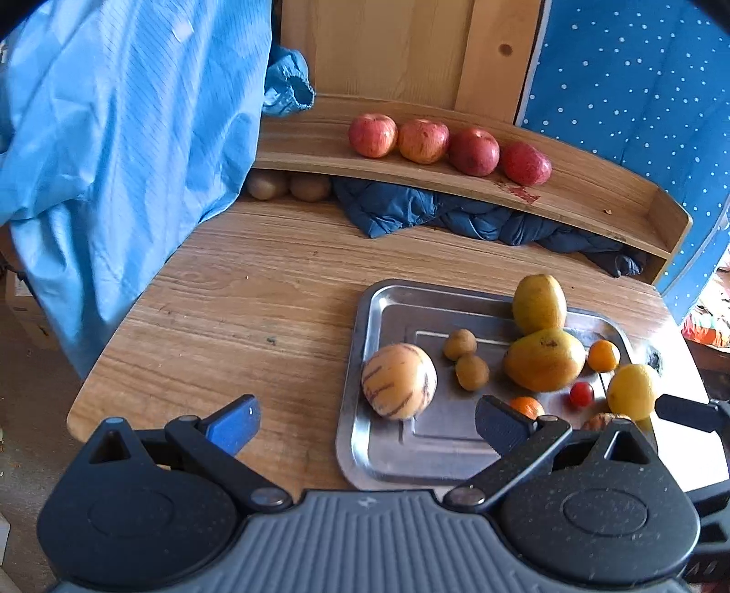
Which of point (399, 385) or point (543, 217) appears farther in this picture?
point (543, 217)

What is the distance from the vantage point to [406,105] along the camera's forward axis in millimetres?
398

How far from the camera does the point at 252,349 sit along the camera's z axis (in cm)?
27.3

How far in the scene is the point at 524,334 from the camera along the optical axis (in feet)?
0.967

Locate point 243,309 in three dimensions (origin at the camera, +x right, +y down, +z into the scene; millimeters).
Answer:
(-116, -5, 302)

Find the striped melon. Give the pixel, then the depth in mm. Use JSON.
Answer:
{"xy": [398, 381], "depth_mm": 213}

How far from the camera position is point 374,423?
0.241 m

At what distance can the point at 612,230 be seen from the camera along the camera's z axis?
14.37 inches

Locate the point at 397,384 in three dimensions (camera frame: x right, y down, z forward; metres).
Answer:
(0.019, 0.044, 0.213)

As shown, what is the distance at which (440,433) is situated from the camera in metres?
0.239

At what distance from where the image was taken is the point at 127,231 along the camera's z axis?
0.895 feet

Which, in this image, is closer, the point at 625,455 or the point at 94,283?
the point at 625,455

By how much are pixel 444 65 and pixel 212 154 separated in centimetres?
32.6

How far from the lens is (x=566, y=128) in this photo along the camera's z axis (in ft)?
1.230

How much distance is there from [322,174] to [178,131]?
193 mm

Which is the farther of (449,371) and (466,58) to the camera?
(466,58)

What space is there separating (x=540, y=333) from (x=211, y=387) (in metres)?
0.268

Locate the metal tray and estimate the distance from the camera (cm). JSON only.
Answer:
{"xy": [365, 449], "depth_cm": 22.4}

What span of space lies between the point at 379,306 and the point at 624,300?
35.0cm
